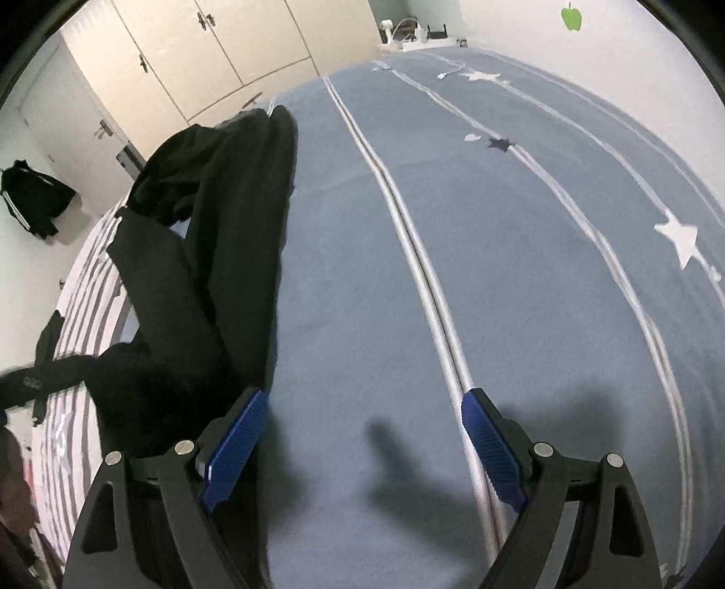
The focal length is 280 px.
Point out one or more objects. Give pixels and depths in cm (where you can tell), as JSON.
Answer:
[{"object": "black cloth garment", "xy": [227, 254], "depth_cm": 27.5}, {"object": "cream wardrobe doors", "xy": [218, 59]}, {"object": "grey-and-white striped sheet", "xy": [86, 290]}]

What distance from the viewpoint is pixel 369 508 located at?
0.488 feet

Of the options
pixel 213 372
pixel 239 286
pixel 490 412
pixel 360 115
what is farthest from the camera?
pixel 360 115

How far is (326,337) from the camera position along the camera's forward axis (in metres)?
0.215

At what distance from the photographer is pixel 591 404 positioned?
0.135 metres

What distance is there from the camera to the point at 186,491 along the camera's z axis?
0.049m

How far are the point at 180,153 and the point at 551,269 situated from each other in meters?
0.581

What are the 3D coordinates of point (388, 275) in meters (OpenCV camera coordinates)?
(0.022, -0.029, 0.226)

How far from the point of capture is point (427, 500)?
142 millimetres

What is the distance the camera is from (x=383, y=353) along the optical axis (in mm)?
197

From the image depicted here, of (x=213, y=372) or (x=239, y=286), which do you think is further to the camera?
(x=239, y=286)

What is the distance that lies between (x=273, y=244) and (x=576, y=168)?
0.365 meters

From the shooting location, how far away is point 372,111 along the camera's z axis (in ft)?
1.281

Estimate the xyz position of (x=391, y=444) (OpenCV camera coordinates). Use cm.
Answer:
(1.9, 8.6, 16.6)

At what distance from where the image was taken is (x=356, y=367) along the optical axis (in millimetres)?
198

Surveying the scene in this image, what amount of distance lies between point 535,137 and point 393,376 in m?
0.357

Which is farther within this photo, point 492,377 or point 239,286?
point 239,286

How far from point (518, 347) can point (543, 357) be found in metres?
0.021
